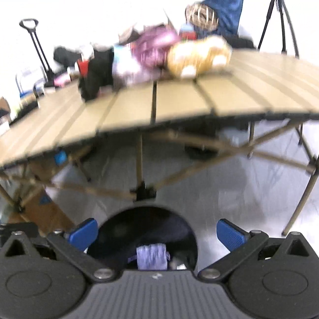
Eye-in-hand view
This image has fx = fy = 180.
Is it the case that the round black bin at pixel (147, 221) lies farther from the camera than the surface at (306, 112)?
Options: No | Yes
Yes
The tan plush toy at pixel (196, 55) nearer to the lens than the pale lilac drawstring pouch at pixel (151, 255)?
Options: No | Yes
Yes
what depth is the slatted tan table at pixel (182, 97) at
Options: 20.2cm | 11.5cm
20.2cm
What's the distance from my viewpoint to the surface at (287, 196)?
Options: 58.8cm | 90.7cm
58.8cm
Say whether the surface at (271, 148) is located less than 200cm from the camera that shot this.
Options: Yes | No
Yes
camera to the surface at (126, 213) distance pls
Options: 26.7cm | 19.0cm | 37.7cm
37.7cm
